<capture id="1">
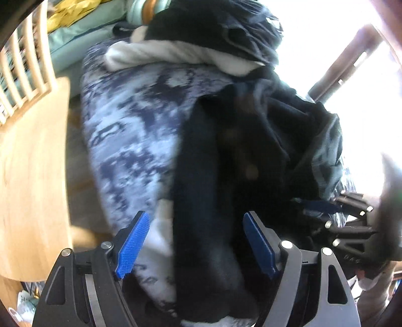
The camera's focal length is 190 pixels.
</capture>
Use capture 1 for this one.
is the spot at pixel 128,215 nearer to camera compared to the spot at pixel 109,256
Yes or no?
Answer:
No.
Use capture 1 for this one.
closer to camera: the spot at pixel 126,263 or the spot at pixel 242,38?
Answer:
spot at pixel 126,263
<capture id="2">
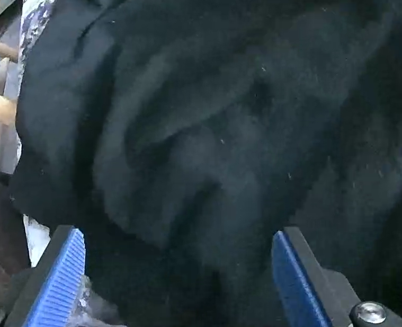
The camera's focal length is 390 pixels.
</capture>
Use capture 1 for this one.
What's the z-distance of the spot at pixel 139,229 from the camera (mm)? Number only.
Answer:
86
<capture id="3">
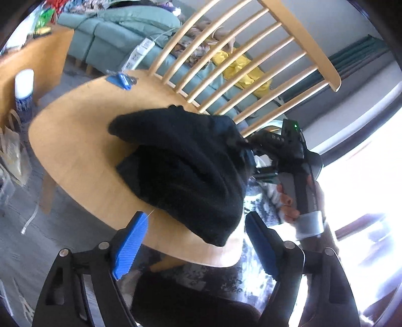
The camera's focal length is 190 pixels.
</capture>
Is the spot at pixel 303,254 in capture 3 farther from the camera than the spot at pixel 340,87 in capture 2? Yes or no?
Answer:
No.
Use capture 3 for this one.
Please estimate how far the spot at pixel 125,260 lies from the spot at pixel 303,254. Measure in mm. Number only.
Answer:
82
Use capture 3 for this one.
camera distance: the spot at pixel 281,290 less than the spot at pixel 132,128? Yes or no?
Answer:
Yes.
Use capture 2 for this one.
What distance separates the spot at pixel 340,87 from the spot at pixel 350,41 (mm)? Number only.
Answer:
31
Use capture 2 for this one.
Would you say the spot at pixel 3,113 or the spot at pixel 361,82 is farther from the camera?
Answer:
spot at pixel 3,113
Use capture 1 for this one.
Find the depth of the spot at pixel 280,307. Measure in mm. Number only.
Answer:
37
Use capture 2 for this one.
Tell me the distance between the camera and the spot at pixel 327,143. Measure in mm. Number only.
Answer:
235
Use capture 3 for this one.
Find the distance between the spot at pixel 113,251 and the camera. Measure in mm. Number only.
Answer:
66
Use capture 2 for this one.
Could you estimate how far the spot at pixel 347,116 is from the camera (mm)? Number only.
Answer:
231
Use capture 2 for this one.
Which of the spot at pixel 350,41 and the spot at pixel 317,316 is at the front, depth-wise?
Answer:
spot at pixel 317,316
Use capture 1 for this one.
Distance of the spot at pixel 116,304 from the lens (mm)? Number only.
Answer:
37
